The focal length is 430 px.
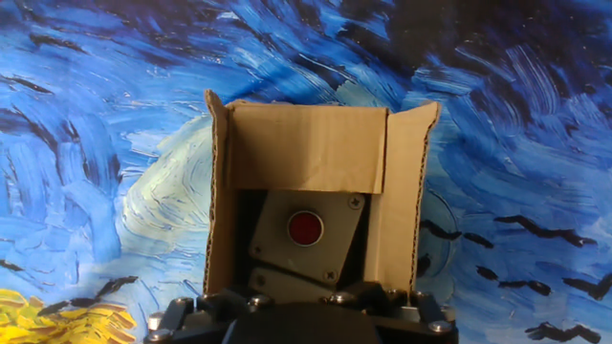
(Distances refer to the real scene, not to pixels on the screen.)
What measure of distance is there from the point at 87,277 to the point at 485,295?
371 millimetres

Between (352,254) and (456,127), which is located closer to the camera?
(352,254)

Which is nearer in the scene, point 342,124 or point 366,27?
point 342,124

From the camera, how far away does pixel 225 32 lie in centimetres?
42.0

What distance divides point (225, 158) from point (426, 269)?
0.743ft

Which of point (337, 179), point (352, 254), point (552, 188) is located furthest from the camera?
point (552, 188)

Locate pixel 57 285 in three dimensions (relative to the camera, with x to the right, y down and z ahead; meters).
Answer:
(-0.235, 0.110, 0.407)

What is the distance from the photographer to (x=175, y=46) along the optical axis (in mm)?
421

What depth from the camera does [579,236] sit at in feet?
1.328

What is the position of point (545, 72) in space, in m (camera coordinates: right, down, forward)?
(0.223, -0.091, 0.410)

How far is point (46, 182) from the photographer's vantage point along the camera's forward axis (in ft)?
1.382

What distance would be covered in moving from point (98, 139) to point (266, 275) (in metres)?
0.221

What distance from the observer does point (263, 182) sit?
0.294m

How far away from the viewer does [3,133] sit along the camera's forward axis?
42.3cm

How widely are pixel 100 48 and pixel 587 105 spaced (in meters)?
0.469

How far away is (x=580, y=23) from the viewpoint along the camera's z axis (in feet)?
1.343

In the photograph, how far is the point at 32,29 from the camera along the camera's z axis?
42.5 cm

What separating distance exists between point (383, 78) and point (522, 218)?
18.4 cm

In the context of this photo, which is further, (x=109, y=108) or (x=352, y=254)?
(x=109, y=108)

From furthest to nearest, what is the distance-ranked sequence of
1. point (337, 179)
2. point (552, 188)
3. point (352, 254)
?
point (552, 188) → point (352, 254) → point (337, 179)

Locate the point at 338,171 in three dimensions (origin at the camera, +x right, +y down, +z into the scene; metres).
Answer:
(0.020, 0.002, 0.288)

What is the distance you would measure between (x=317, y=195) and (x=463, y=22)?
0.229 meters

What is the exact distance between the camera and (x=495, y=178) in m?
0.408
